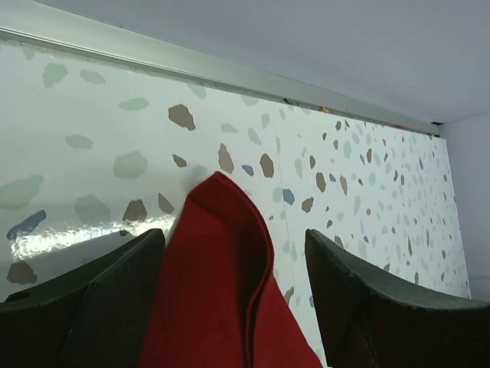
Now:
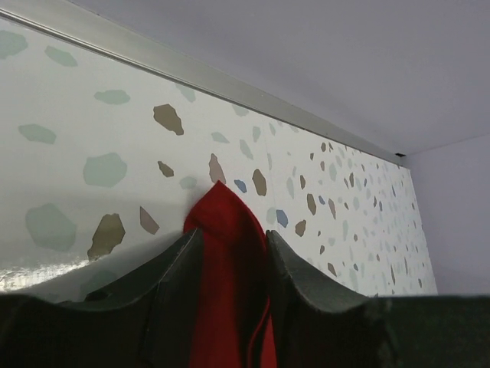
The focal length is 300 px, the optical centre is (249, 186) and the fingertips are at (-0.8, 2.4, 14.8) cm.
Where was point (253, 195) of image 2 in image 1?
[259, 177]
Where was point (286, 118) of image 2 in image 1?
[301, 99]
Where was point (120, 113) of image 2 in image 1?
[140, 117]
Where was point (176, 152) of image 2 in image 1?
[188, 146]
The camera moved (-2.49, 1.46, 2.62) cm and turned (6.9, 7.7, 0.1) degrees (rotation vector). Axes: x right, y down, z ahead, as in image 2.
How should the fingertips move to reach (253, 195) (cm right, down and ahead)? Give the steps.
In image 1: (259, 177)
Lens distortion: small
Corrected for the turn = (259, 177) rotated by (-6.9, -7.7, -0.1) degrees = (219, 213)
Shift in x = 219 - 253 = -34 px
Pixels from centre = 219 - 249 = -30 px
Depth = (focal length * move right - pixels from centre * move ahead) / shift = (300 * (-2.49) - (-30) * 2.62) / (-34) = (-747 - (-78.6)) / (-34) = -668.4 / (-34) = 19.7 cm
Right of the camera = (x - centre x) * depth / focal length = (253 - 249) * 19.7 / 300 = 0.3 cm
Down from the camera = (y - centre y) * depth / focal length = (195 - 186) * 19.7 / 300 = 0.6 cm
Offset = (right, down, depth) - fingertips = (0.3, 0.6, 19.7) - (-0.8, 2.4, 14.8) = (1.1, -1.8, 4.9) cm
Between the fingers? no
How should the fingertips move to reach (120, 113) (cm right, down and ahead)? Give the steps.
In image 1: (140, 117)
Lens distortion: small
Corrected for the turn = (140, 117) rotated by (-6.9, -7.7, -0.1) degrees = (94, 151)
Shift in y = 151 - 113 = 38 px
Pixels from centre = 151 - 186 = -35 px
Depth = (focal length * move down - pixels from centre * move ahead) / shift = (300 * 1.46 - (-35) * 2.62) / 38 = (438 - (-91.7)) / 38 = 529.7 / 38 = 13.9 cm
Right of the camera = (x - centre x) * depth / focal length = (120 - 249) * 13.9 / 300 = -6.0 cm
Down from the camera = (y - centre y) * depth / focal length = (113 - 186) * 13.9 / 300 = -3.4 cm
Offset = (right, down, depth) - fingertips = (-6.0, -3.4, 13.9) - (-0.8, 2.4, 14.8) = (-5.2, -5.8, -0.9) cm
Between the fingers? no
